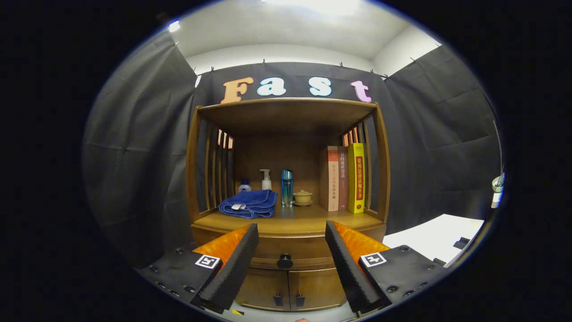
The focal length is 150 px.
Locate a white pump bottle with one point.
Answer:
(266, 179)

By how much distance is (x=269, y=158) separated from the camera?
0.73m

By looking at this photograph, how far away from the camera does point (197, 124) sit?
389 mm

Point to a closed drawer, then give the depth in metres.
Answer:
(268, 248), 0.320 metres

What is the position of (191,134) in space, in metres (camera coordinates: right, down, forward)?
(-0.303, -0.115, 0.367)

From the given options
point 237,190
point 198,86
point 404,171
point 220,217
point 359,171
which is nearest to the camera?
point 220,217

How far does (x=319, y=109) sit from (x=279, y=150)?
354mm

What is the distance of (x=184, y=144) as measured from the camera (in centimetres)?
96.5

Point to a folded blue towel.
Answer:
(248, 204)

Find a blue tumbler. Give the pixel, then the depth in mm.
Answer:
[286, 187], 660 mm

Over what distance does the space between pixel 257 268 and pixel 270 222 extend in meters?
0.17

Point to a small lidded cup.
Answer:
(302,197)

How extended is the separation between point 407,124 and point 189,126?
6.611 feet

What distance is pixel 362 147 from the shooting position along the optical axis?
48.3 cm

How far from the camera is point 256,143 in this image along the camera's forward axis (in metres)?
0.73

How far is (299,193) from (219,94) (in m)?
1.27

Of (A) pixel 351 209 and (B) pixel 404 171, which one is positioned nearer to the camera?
(A) pixel 351 209

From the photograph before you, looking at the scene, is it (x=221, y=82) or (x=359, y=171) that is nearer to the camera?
(x=359, y=171)

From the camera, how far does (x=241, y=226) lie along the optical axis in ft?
1.23

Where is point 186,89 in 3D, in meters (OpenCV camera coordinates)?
(-1.006, -0.856, 0.939)

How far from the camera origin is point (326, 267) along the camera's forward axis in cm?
28.8

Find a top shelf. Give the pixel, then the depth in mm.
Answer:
(286,103), 399 mm

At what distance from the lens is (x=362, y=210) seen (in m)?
0.46
